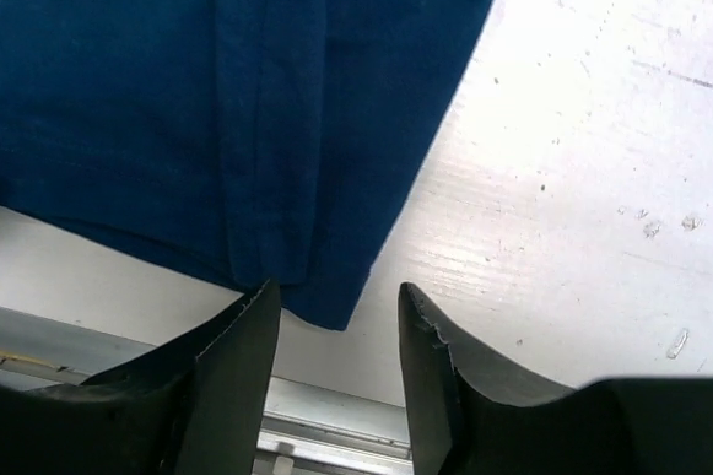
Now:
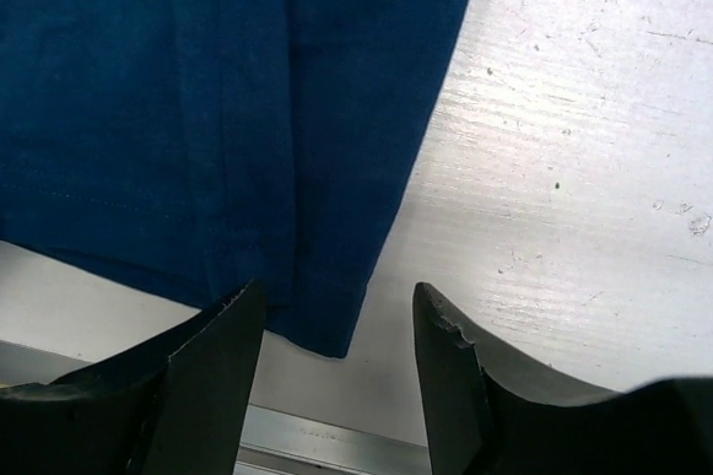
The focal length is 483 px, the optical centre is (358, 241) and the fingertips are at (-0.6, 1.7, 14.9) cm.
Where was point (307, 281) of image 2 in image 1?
[321, 261]
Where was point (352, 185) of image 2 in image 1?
[369, 176]
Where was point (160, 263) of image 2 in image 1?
[174, 237]
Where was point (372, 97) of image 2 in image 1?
[392, 95]
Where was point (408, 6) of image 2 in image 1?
[433, 14]
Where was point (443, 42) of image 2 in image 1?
[462, 51]
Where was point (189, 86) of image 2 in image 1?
[227, 72]
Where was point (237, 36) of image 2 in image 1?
[279, 29]
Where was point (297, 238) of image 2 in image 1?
[314, 222]
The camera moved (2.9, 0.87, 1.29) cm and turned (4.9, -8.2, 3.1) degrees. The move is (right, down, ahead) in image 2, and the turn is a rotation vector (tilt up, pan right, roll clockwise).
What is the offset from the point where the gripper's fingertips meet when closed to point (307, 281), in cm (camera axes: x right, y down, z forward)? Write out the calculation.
Same point in image 1: (321, 261)
Lens distortion: small
Without the rotation = (321, 261) rotated by (-4.9, 8.2, -3.1) degrees = (393, 303)
Parallax in x = 393 - 307 = 86 px
Pixels from centre = 393 - 358 = 35 px
Depth = (focal length * move right - pixels from centre * move ahead) / parallax = (483 * 2.9 - 35 * 1.29) / 86 = (1400.7 - 45.15) / 86 = 1355.55 / 86 = 15.8 cm
Right of the camera = (x - centre x) * depth / focal length = (307 - 358) * 15.8 / 483 = -1.7 cm
Down from the camera = (y - centre y) * depth / focal length = (281 - 241) * 15.8 / 483 = 1.3 cm
Offset = (right, down, depth) - fingertips = (-1.7, 1.3, 15.8) - (-0.6, 1.7, 14.9) = (-1.1, -0.4, 0.9) cm
Between the fingers? maybe
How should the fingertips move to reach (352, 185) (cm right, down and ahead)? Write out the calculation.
Same point in image 1: (369, 176)
Lens distortion: small
Without the rotation = (369, 176) rotated by (-4.9, 8.2, -3.1) degrees = (436, 215)
Parallax in x = 436 - 352 = 84 px
Pixels from centre = 436 - 358 = 78 px
Depth = (focal length * move right - pixels from centre * move ahead) / parallax = (483 * 2.9 - 78 * 1.29) / 84 = (1400.7 - 100.62) / 84 = 1300.08 / 84 = 15.5 cm
Right of the camera = (x - centre x) * depth / focal length = (352 - 358) * 15.5 / 483 = -0.2 cm
Down from the camera = (y - centre y) * depth / focal length = (185 - 241) * 15.5 / 483 = -1.8 cm
Offset = (right, down, depth) - fingertips = (-0.2, -1.8, 15.5) - (-0.6, 1.7, 14.9) = (0.4, -3.5, 0.6) cm
Between the fingers? no
